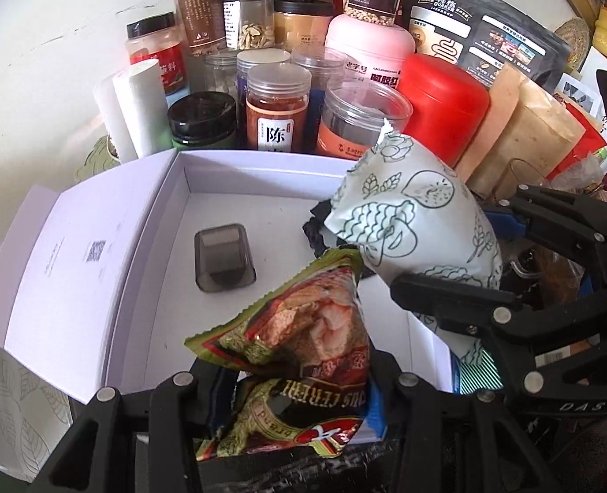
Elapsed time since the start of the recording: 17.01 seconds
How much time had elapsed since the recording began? 17.01 seconds
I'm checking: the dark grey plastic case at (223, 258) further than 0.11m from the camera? Yes.
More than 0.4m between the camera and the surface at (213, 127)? No.
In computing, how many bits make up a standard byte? Eight bits
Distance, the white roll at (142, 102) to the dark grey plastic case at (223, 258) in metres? 0.184m.
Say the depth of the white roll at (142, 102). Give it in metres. 0.207m.
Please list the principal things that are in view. In view are an open pale box, a small dark translucent container, a glossy food packet, a white bag with green drawings, assorted jars and canisters, and black gripper parts.
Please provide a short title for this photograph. Robotic Grippers Handling Packages Over a Box
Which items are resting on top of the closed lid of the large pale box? The lid of the large pale box is not closed; it is folded open to the left.
